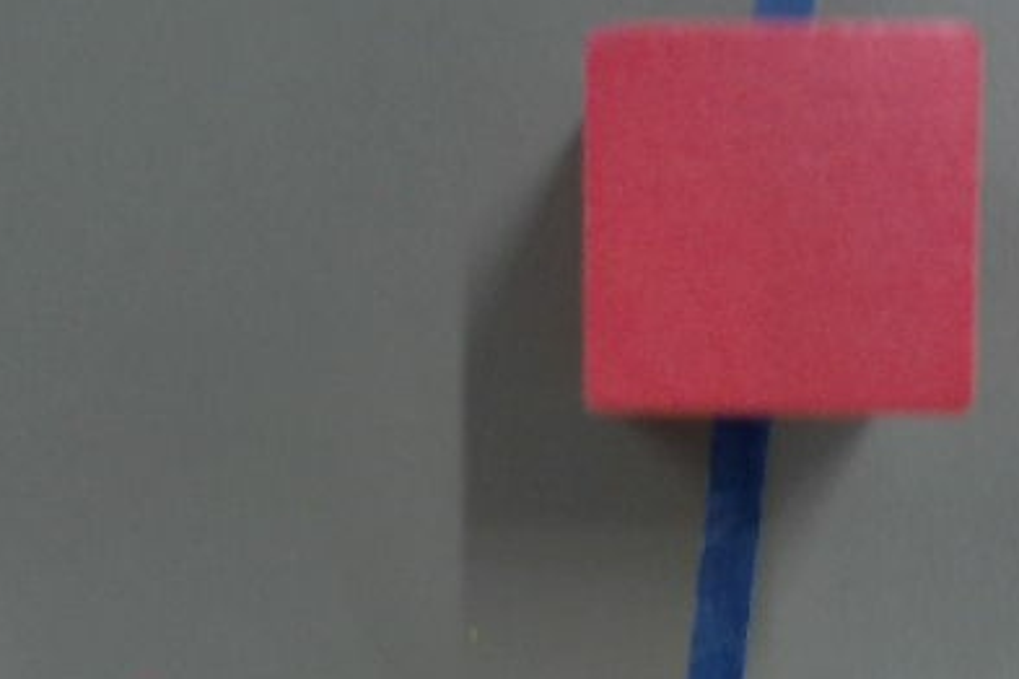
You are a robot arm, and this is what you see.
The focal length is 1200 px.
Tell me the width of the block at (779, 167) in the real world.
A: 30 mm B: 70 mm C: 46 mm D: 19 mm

C

